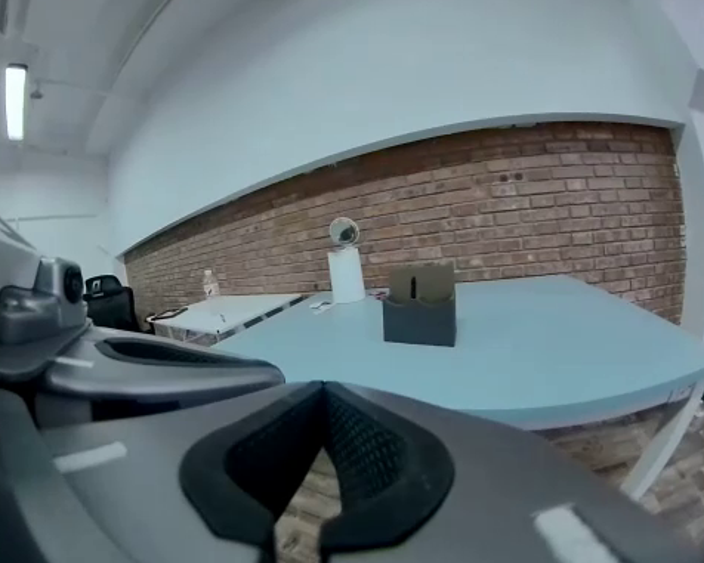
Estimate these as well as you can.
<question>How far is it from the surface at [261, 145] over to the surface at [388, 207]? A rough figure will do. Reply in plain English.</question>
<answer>It's about 29 inches.</answer>
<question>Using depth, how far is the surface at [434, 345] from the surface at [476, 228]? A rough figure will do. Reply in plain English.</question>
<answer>Straight line: 26 inches.</answer>
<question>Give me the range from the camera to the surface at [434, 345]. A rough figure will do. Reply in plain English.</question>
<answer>Roughly 18 inches.</answer>
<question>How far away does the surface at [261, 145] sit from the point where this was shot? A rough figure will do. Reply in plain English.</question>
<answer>40 inches.</answer>
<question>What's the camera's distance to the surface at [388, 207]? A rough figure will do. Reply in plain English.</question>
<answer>I'd say 39 inches.</answer>
